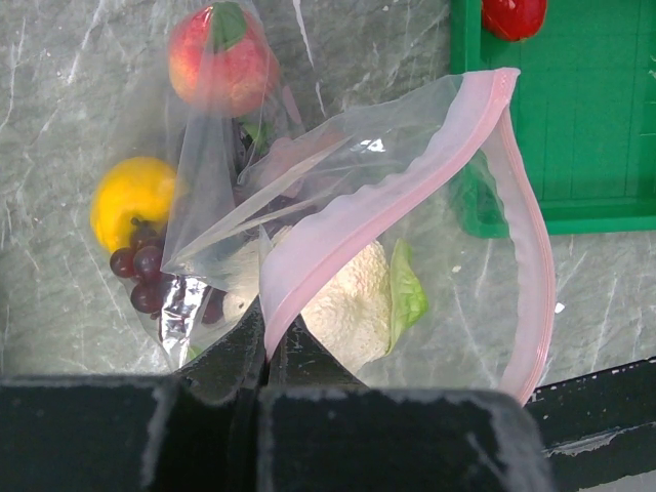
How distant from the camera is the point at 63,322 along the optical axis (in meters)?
0.37

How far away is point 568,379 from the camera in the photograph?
436 mm

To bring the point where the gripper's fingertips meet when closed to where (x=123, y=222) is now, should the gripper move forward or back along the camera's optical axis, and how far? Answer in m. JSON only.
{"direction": "forward", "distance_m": 0.143}

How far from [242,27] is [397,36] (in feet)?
0.47

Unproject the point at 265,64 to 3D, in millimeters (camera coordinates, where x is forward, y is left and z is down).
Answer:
(303, 43, -126)

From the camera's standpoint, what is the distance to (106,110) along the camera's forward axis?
34.6cm

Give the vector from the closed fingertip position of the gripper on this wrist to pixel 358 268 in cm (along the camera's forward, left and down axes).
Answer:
(6.6, -3.1, -0.8)

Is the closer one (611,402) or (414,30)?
(414,30)

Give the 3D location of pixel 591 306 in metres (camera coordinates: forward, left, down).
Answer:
(0.426, -0.245, 0.057)

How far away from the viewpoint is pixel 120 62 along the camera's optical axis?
0.34 metres

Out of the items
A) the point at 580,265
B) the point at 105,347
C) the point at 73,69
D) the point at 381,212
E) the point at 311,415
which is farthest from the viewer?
the point at 580,265

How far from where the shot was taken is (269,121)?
333 millimetres

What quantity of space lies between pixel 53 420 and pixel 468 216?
1.076 feet

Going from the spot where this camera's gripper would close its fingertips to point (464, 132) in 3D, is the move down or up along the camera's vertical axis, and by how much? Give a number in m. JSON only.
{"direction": "up", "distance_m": 0.051}

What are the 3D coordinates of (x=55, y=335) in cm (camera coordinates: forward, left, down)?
(36.8, 23.8, 7.9)

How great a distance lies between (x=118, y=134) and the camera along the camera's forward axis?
0.35 meters

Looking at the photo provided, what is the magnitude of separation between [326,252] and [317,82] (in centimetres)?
28.1

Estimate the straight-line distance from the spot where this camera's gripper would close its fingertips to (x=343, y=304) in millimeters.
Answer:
75

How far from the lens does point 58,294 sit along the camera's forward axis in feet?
1.19

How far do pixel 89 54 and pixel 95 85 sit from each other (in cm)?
2.4

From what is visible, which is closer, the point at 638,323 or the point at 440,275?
the point at 440,275

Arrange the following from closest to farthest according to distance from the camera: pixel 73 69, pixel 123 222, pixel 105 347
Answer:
pixel 123 222 → pixel 73 69 → pixel 105 347

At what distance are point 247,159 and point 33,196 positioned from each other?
0.19 metres

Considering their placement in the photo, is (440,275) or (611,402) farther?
(611,402)

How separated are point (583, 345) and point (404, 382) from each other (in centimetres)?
17.4

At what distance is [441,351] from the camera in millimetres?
415

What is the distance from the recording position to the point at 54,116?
0.34 meters
